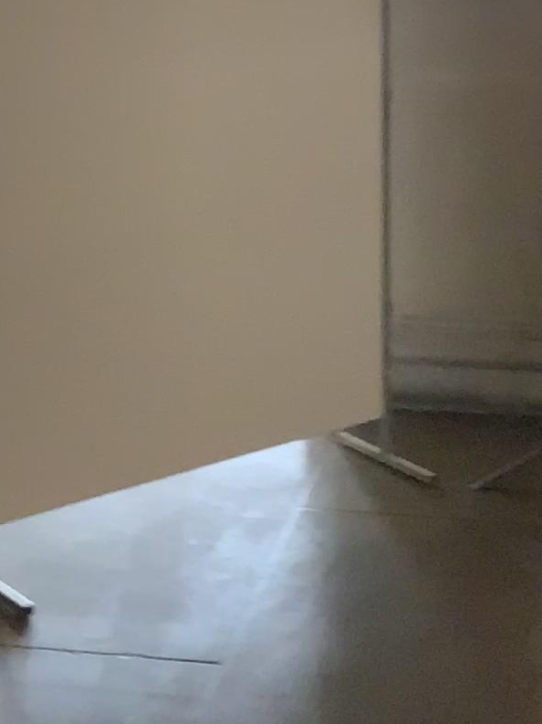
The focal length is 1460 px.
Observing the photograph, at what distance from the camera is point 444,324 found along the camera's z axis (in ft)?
15.1

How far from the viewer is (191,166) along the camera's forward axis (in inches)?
142

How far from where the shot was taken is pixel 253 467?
13.6 feet

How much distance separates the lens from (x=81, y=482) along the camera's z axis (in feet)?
12.0

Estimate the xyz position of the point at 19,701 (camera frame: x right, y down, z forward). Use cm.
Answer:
(-49, 66, 301)

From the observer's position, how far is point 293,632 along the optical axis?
3.27 m

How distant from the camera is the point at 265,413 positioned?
3.93m

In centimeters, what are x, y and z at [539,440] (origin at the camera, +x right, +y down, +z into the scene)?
(79, 23, 435)

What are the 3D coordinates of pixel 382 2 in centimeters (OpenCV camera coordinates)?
(34, -109, 435)

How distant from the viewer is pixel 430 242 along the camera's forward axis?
14.9 ft

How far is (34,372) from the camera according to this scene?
346cm

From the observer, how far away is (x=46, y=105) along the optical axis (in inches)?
131
